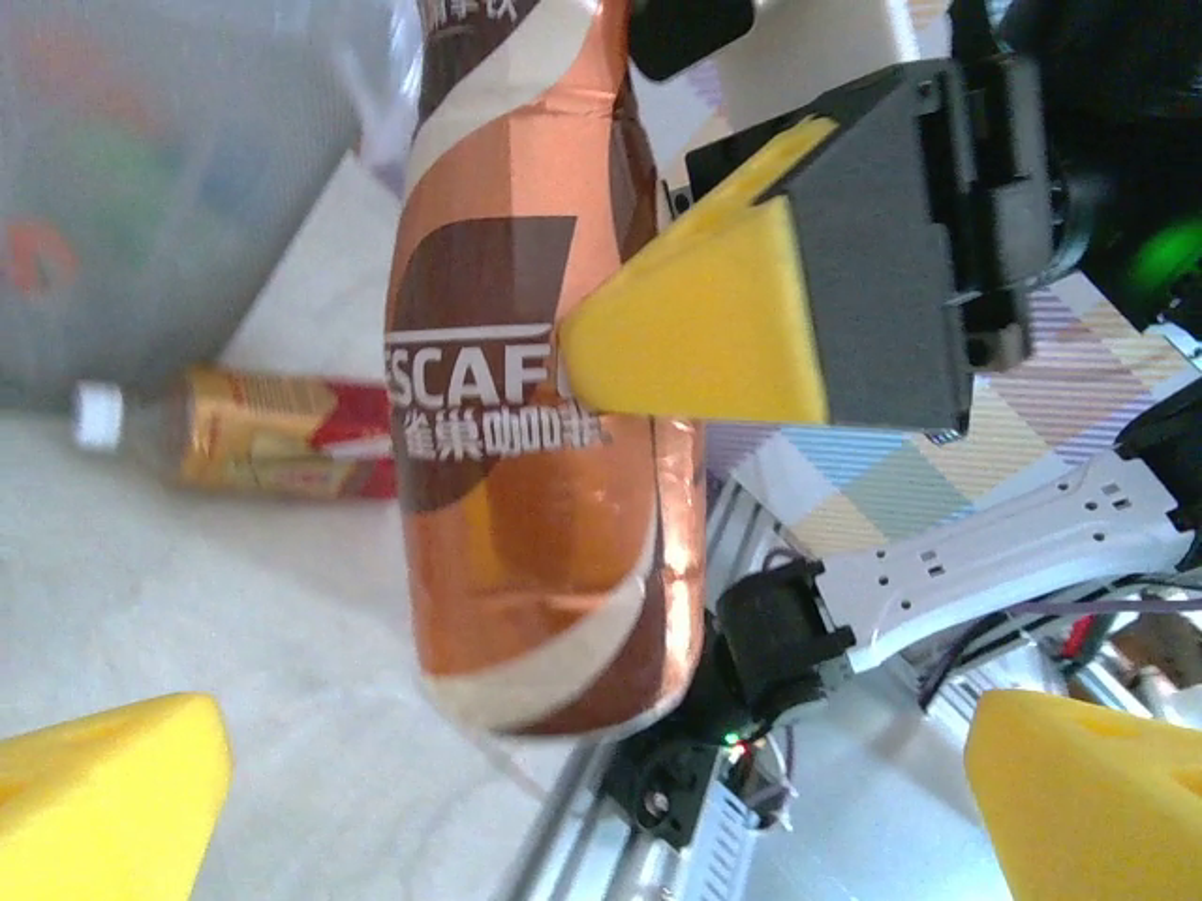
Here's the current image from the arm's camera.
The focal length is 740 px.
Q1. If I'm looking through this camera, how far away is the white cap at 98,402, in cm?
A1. Maybe 35.4 cm.

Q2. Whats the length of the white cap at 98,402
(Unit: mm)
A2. Maybe 32 mm.

